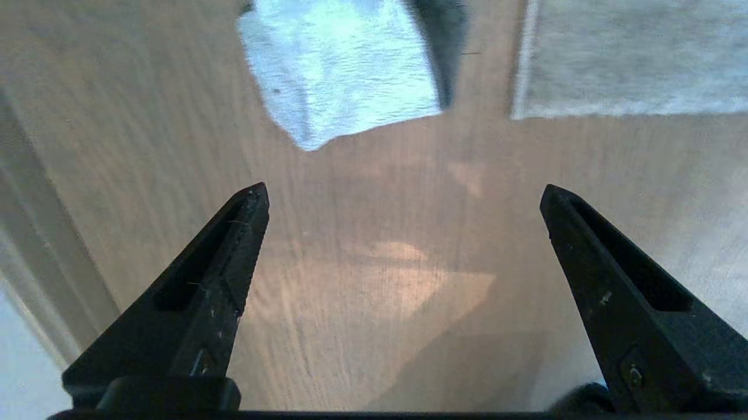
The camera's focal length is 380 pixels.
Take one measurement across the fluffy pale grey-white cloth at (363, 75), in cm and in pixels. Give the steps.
True size ~ 15.1 cm
Edge pixels: (253, 75), (454, 75)
Size in pixels = 454 - 253 = 201 px
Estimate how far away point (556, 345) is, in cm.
48.7
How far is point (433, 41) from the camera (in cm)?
28.2
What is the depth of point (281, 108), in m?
0.27
